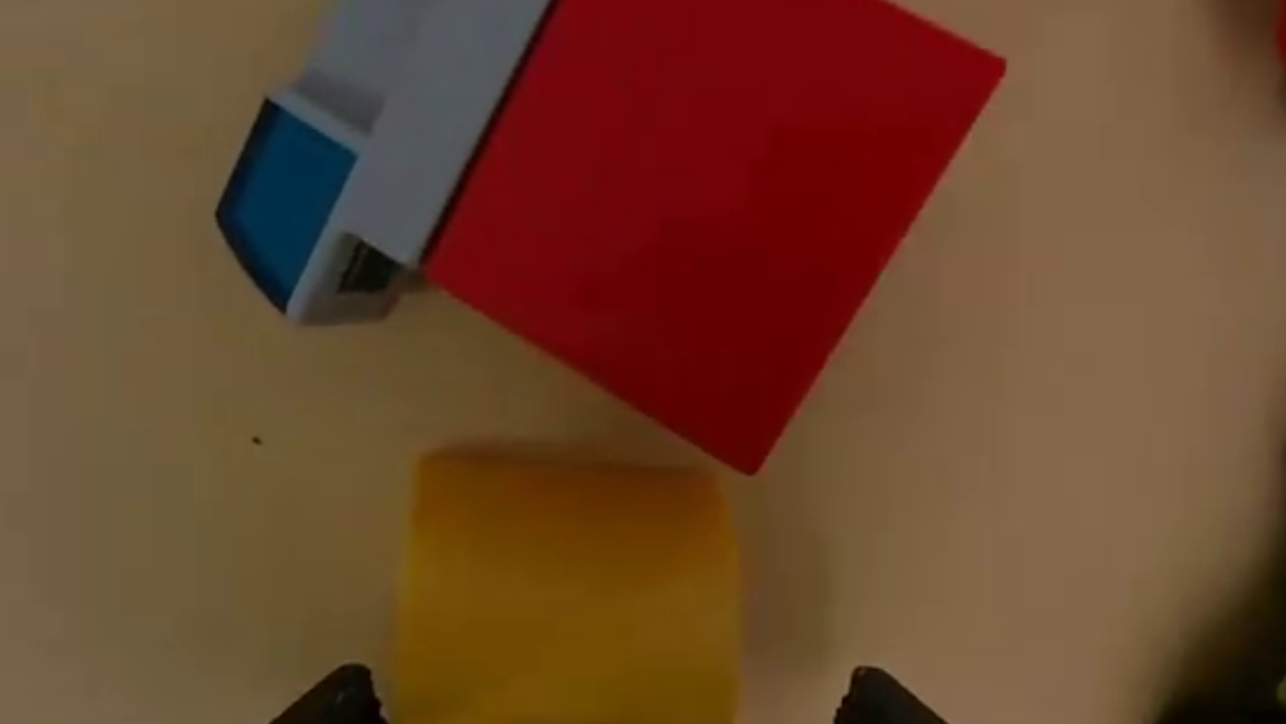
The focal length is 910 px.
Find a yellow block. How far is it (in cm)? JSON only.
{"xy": [572, 593], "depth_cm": 8.4}
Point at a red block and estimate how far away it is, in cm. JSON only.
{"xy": [722, 151], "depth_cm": 6.4}
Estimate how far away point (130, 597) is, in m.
0.10
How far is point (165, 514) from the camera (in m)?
0.10
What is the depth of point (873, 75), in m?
0.06
